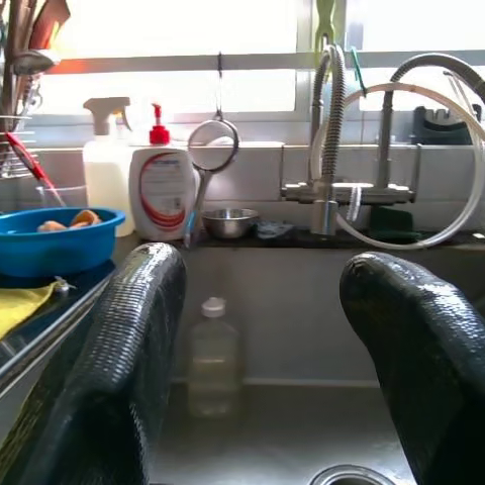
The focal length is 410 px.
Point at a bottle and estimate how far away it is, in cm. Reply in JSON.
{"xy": [214, 346], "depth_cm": 54.4}
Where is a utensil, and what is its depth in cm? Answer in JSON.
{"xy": [225, 222], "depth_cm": 57.2}
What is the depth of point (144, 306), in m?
0.068
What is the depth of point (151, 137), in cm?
56.8
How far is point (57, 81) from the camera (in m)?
0.629
